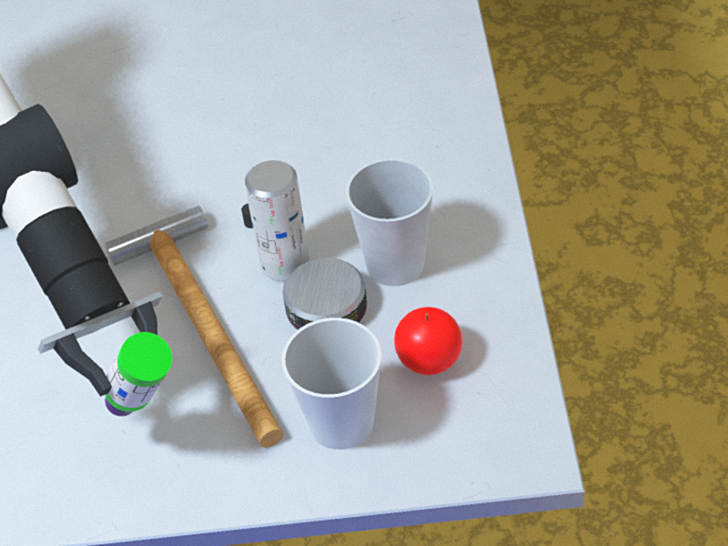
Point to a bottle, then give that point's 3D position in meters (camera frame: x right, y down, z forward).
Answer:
(136, 373), at (-0.196, 0.087, 1.217)

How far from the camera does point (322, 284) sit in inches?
56.71

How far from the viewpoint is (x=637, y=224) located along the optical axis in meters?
2.546

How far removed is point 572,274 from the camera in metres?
2.480

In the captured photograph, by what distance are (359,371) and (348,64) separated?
50.3cm

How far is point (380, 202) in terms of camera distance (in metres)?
1.473

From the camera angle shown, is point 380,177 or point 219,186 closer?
point 380,177

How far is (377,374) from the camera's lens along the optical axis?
4.210ft

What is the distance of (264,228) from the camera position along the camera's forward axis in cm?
143.1

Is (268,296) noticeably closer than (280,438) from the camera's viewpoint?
No

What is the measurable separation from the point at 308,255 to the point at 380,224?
0.137 m

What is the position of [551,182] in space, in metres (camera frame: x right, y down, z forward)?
(0.351, -0.169, 2.630)

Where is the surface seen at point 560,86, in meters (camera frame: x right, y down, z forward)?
(0.390, -0.370, 2.800)

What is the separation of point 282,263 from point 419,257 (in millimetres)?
143

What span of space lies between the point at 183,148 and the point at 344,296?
32.9 centimetres

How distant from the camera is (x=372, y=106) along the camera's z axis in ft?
5.455

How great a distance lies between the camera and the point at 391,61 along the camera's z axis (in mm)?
1713

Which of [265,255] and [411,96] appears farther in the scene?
[411,96]
